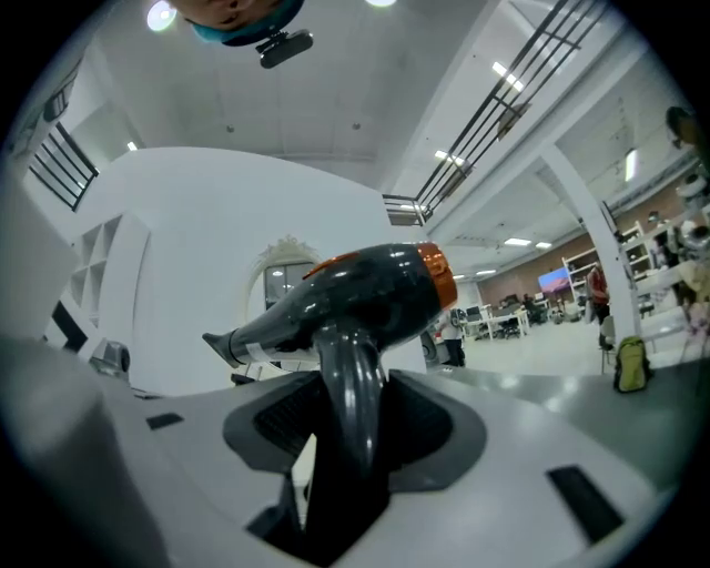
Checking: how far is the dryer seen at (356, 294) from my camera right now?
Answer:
~10.2 cm
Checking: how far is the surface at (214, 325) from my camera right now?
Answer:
~60.1 cm
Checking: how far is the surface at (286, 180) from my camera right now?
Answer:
~94.6 cm
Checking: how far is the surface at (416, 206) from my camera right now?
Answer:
~326.6 cm
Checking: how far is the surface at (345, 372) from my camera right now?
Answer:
~9.3 cm
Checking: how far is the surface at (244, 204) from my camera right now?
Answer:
~80.5 cm
